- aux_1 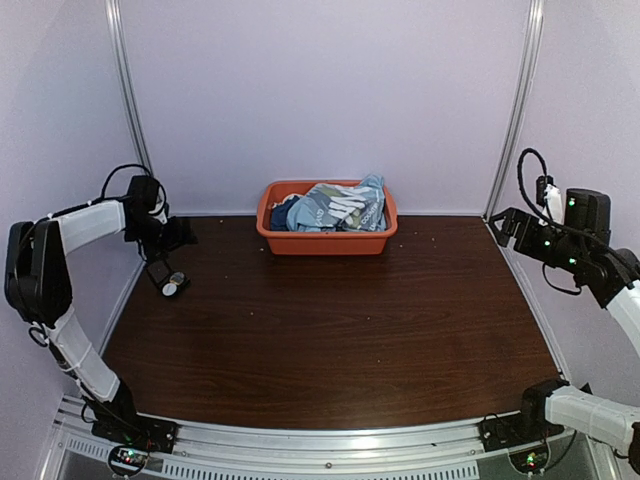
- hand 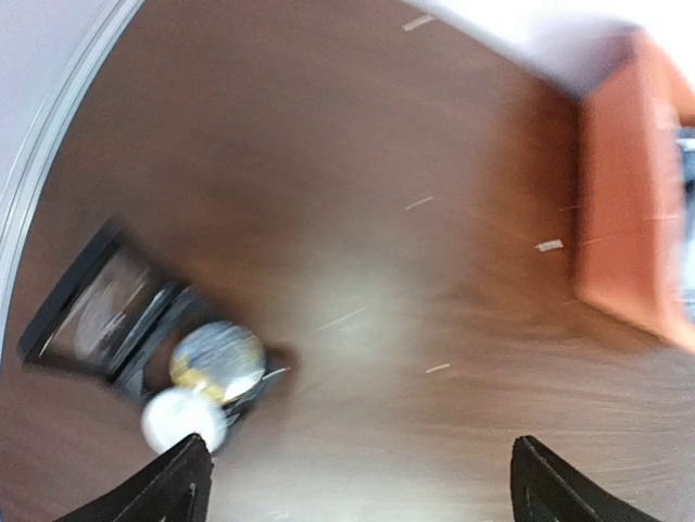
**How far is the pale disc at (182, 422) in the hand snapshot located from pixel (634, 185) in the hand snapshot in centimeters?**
33.4 centimeters

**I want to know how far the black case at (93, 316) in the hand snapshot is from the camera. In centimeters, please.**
16.4 centimeters

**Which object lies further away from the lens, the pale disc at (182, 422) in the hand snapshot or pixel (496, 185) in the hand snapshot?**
Pixel (496, 185) in the hand snapshot

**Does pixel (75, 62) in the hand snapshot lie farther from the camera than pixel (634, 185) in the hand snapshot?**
No

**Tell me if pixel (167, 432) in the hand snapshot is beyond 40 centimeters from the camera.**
No

